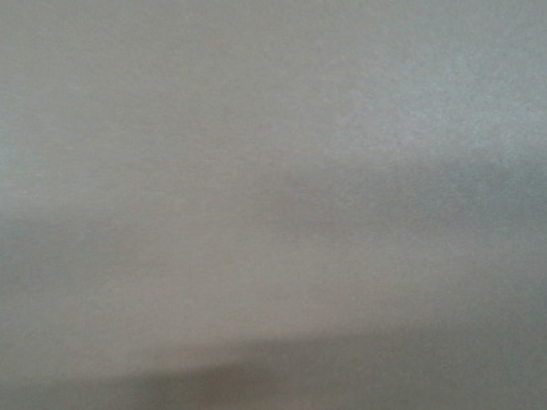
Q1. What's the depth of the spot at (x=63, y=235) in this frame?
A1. approx. 0.21 m

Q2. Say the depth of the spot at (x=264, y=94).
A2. approx. 0.22 m

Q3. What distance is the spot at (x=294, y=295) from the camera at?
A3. approx. 0.22 m

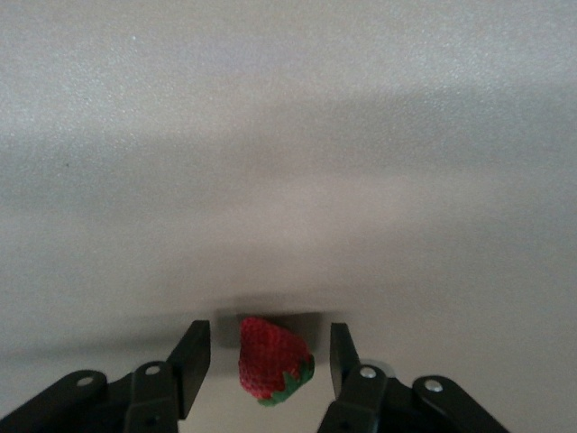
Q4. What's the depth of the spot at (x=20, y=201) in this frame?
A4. approx. 0.14 m

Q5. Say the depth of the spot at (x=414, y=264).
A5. approx. 0.15 m

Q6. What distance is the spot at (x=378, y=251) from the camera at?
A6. approx. 0.15 m

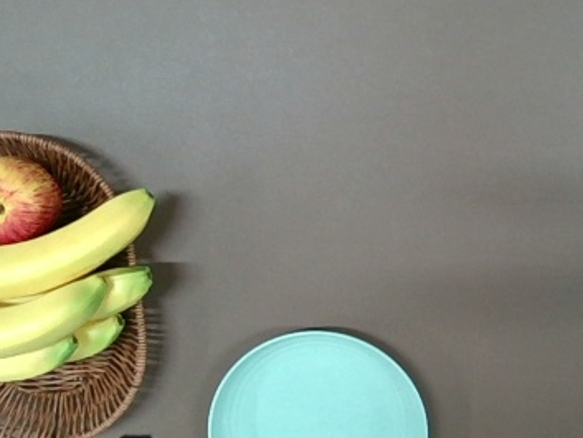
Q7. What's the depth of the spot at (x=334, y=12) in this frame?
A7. approx. 0.54 m

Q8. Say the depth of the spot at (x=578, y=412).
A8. approx. 0.56 m

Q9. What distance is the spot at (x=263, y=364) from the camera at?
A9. approx. 0.59 m

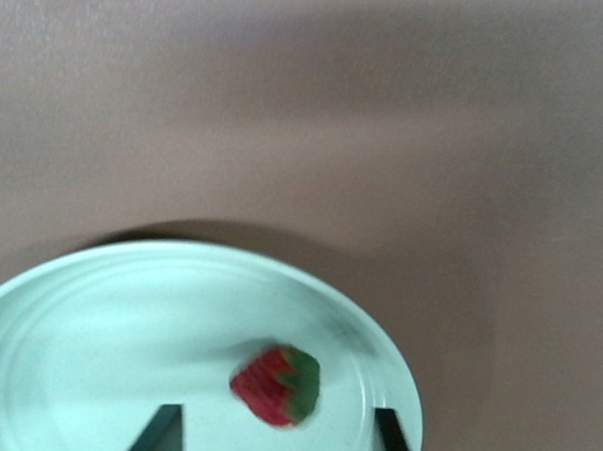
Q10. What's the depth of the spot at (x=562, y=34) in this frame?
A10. approx. 0.17 m

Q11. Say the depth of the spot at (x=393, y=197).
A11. approx. 0.19 m

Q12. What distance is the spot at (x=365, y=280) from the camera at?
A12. approx. 0.20 m

